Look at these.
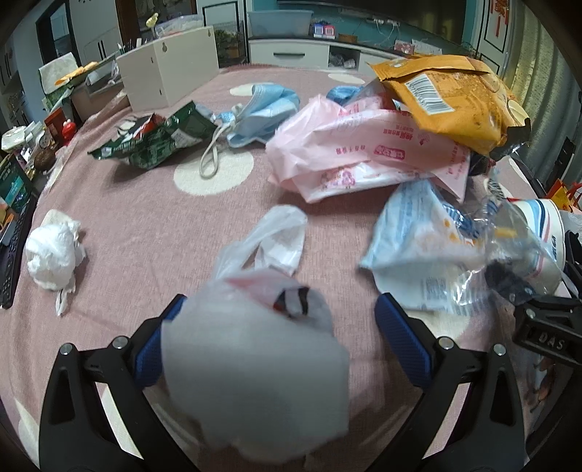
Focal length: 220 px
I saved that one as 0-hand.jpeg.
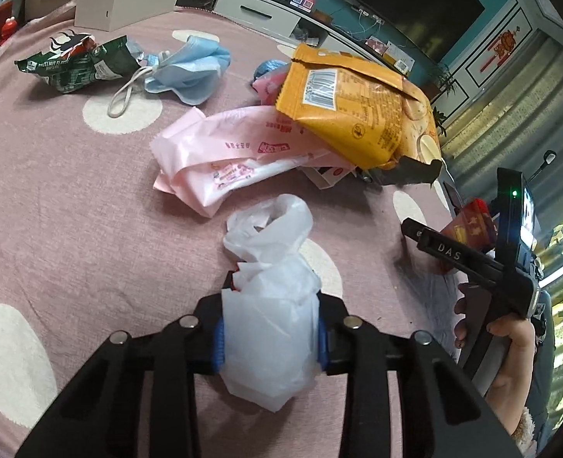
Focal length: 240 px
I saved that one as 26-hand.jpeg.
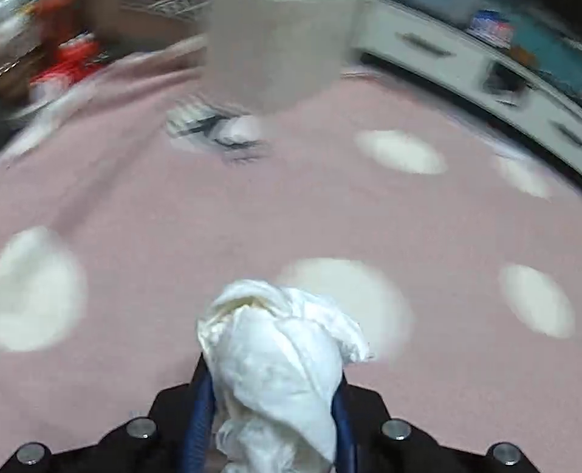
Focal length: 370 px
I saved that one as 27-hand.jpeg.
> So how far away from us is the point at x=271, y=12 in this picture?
approx. 274mm
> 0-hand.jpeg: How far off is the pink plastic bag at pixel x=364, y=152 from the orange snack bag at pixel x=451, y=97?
approx. 69mm
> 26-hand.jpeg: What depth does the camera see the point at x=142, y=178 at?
approx. 130mm
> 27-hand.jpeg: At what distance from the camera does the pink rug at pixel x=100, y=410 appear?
approx. 141mm
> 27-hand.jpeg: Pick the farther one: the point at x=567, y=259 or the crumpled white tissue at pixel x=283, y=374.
the point at x=567, y=259
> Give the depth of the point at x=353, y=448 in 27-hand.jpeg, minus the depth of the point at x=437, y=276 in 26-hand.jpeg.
-171mm
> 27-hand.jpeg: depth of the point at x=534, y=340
approx. 238mm
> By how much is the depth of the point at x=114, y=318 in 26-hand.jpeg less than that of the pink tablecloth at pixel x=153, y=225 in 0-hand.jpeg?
55mm
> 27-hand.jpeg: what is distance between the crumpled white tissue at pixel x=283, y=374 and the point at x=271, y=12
approx. 290mm
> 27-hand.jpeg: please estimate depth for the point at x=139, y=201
approx. 236mm
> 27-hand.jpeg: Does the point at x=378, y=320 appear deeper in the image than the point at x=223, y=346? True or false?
true
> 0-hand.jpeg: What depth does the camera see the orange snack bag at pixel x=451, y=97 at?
approx. 83mm
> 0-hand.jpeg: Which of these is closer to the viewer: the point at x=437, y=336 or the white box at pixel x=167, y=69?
the point at x=437, y=336
